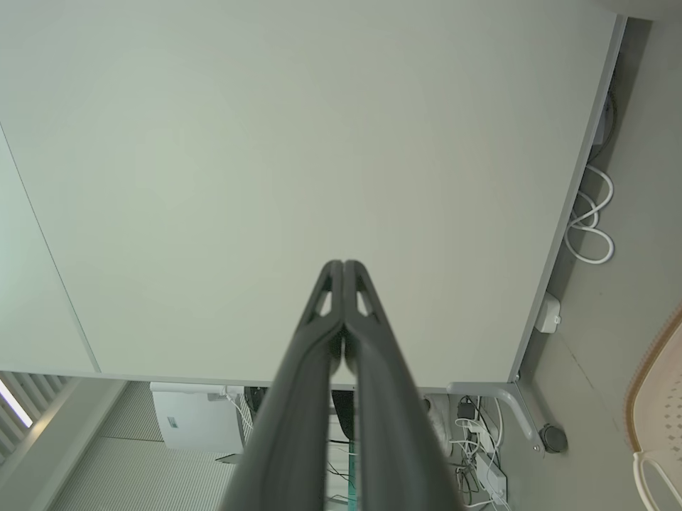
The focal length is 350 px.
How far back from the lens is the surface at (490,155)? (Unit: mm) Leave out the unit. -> 666
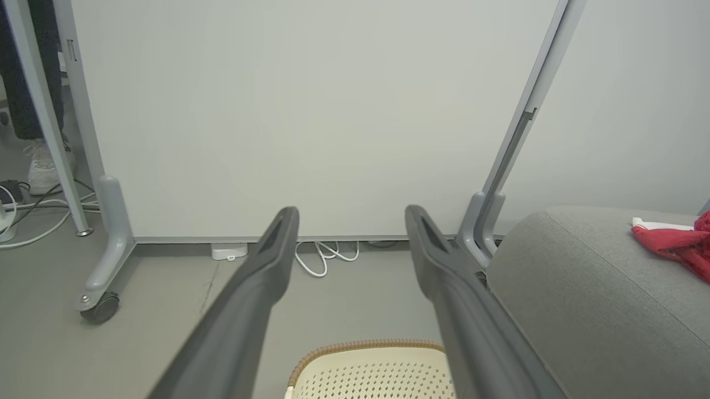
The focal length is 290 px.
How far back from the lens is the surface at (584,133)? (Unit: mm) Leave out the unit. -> 816
